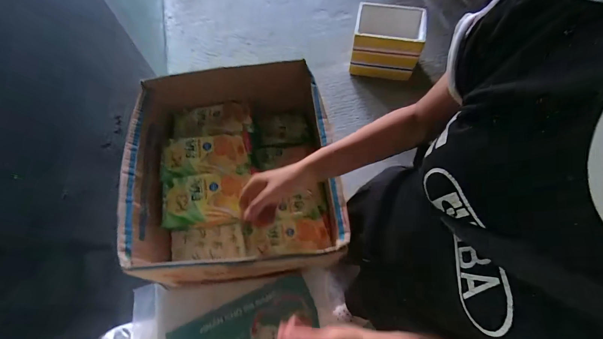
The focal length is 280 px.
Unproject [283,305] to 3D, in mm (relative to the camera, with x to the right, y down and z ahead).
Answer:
(-35, 258, 531)

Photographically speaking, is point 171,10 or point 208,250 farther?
point 171,10

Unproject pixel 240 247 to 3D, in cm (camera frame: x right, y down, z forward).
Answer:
(-14.0, 17.8, 63.7)

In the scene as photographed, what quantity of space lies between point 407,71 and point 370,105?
0.33 meters

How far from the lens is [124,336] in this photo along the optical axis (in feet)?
1.93

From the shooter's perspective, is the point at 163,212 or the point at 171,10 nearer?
the point at 163,212

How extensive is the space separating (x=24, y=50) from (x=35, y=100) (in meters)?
0.27

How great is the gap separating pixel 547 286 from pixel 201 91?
0.69 meters

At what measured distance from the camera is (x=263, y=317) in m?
0.52

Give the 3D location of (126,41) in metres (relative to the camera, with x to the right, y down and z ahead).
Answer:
(-0.876, -0.640, 1.400)

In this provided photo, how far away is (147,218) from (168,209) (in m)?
0.05

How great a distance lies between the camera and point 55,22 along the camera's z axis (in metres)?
1.24

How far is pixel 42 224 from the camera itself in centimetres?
129.2

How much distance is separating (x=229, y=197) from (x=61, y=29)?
4.407ft

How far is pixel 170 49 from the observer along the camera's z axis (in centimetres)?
173.6

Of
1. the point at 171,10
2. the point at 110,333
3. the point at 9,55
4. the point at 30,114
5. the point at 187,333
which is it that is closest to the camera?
the point at 187,333

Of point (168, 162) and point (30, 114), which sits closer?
point (168, 162)

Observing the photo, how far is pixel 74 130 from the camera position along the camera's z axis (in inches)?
63.66

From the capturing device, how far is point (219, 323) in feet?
1.69

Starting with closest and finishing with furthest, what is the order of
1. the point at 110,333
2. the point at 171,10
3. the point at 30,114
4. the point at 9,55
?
1. the point at 110,333
2. the point at 9,55
3. the point at 30,114
4. the point at 171,10

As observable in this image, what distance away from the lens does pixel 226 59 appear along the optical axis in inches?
72.67

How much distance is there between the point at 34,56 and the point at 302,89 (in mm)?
1437

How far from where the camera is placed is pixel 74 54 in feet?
4.51
